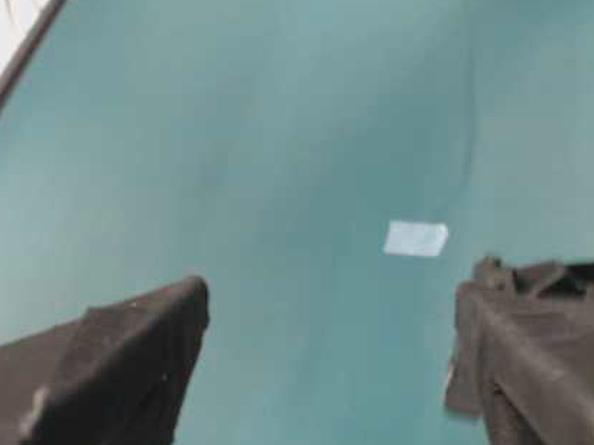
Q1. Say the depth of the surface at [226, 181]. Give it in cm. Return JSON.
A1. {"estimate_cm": 46.2}

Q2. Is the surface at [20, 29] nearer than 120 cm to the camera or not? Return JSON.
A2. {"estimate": true}

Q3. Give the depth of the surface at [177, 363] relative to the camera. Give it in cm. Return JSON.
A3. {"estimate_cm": 14.0}

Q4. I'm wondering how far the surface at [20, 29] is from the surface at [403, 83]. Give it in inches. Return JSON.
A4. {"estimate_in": 8.3}

